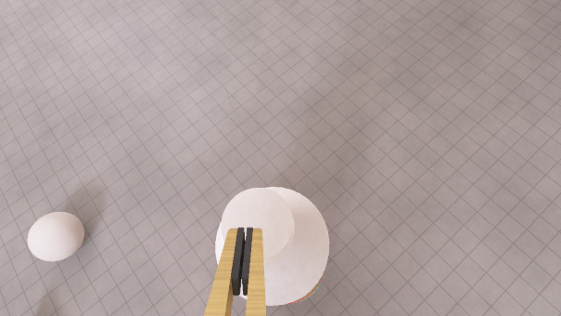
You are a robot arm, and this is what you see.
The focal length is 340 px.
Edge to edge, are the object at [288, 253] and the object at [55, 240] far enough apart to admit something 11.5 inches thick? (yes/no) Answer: no
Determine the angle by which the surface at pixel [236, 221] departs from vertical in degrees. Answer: 90 deg
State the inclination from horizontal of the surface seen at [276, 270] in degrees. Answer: 62 deg
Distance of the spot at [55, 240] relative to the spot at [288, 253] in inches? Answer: 9.3 inches
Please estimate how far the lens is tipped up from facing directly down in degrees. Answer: 23 deg
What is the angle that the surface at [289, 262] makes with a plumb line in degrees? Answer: 28 deg
